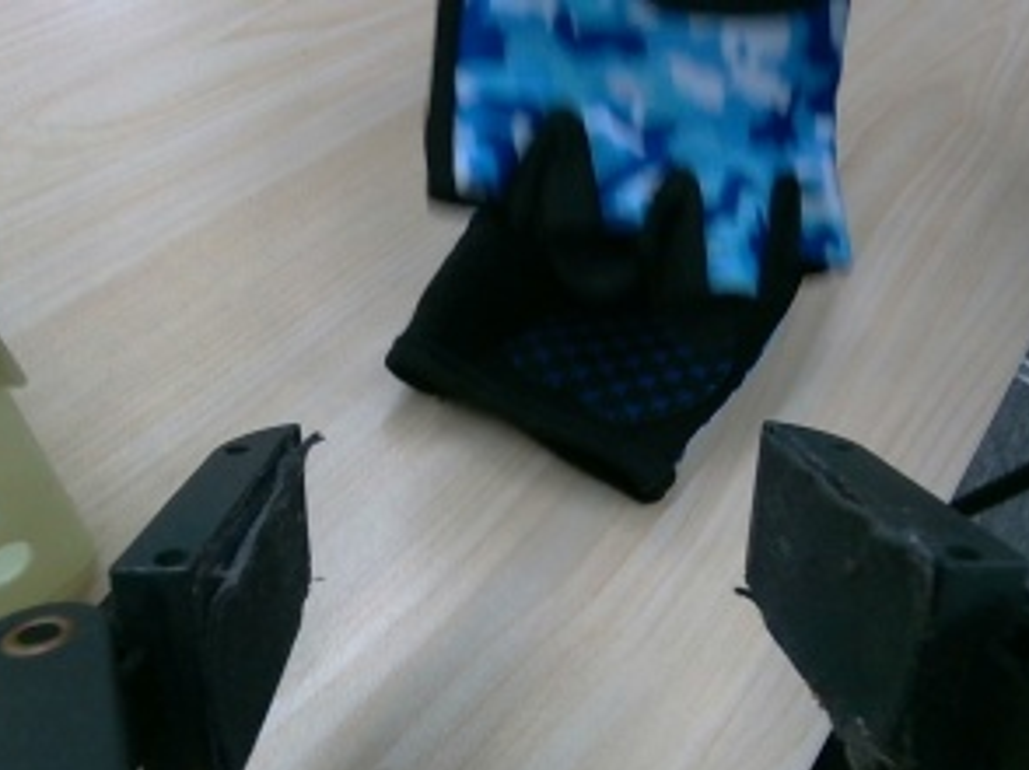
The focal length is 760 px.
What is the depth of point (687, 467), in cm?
17.4
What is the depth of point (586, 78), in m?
0.129
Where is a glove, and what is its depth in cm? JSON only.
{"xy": [572, 330], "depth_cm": 18.1}
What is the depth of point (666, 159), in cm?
13.4
